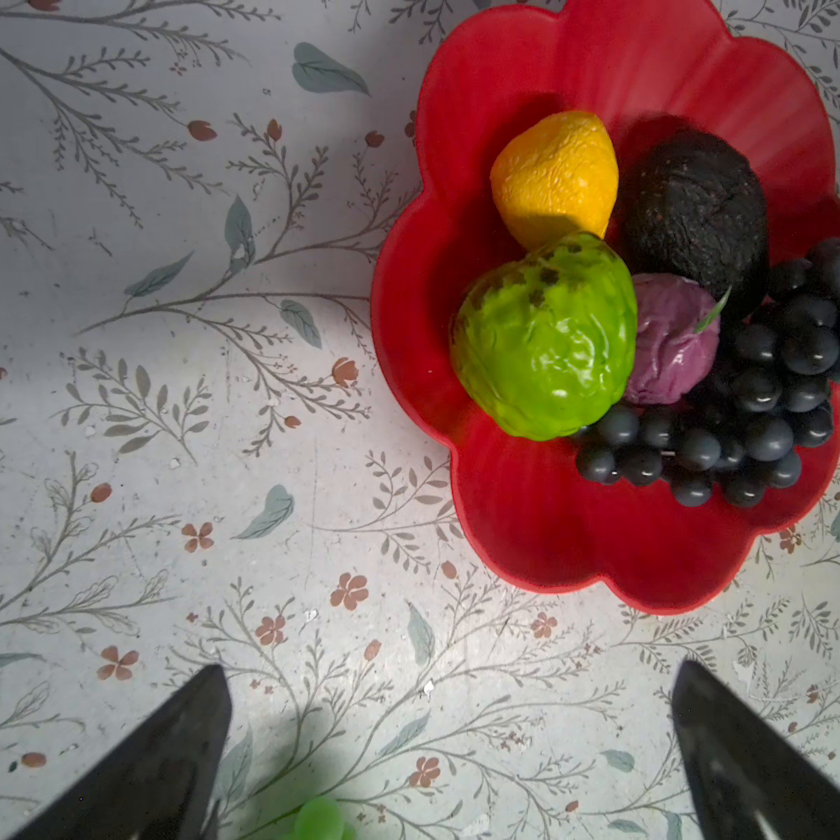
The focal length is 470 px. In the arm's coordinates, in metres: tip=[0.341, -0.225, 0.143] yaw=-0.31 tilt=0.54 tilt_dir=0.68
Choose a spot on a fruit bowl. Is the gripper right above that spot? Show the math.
Fruit bowl: pixel (646, 62)
Where the gripper would land: (354, 534)
Offset right in the picture ≈ 0.126 m
Offset up in the picture ≈ 0.200 m
Picture right, in the arm's axes = (cos(yaw), sin(yaw)) = (cos(-0.31), sin(-0.31)) = (0.952, -0.305)
Picture up, in the arm's axes = (-sin(yaw), cos(yaw)) = (0.305, 0.952)
Move = offset right × picture right + offset up × picture up = 0.126 × (0.952, -0.305) + 0.200 × (0.305, 0.952) = (0.181, 0.152) m
Goal = tip + move = (0.341, -0.225) + (0.181, 0.152) = (0.522, -0.073) m
Distance to move = √(0.181² + 0.152²) = 0.236 m
Lined up (within 0.02 m)? 0.236 ≥ 0.02, so no
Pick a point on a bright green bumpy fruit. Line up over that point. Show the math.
Bright green bumpy fruit: pixel (543, 327)
Where the gripper would land: (354, 534)
Offset right in the picture ≈ 0.057 m
Offset up in the picture ≈ 0.080 m
Picture right, in the arm's axes = (cos(yaw), sin(yaw)) = (cos(-0.31), sin(-0.31)) = (0.952, -0.305)
Picture up, in the arm's axes = (-sin(yaw), cos(yaw)) = (0.305, 0.952)
Move = offset right × picture right + offset up × picture up = 0.057 × (0.952, -0.305) + 0.080 × (0.305, 0.952) = (0.079, 0.059) m
Goal = tip + move = (0.341, -0.225) + (0.079, 0.059) = (0.420, -0.166) m
Distance to move = √(0.079² + 0.059²) = 0.099 m
Lined up to begin with (within 0.02 m)? 0.099 ≥ 0.02, so no
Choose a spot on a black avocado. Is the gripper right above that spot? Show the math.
Black avocado: pixel (693, 199)
Where the gripper would land: (354, 534)
Offset right in the picture ≈ 0.138 m
Offset up in the picture ≈ 0.139 m
Picture right, in the arm's axes = (cos(yaw), sin(yaw)) = (cos(-0.31), sin(-0.31)) = (0.952, -0.305)
Picture up, in the arm's axes = (-sin(yaw), cos(yaw)) = (0.305, 0.952)
Move = offset right × picture right + offset up × picture up = 0.138 × (0.952, -0.305) + 0.139 × (0.305, 0.952) = (0.174, 0.090) m
Goal = tip + move = (0.341, -0.225) + (0.174, 0.090) = (0.515, -0.135) m
Distance to move = √(0.174² + 0.090²) = 0.196 m
Lined up (within 0.02 m)? 0.196 ≥ 0.02, so no
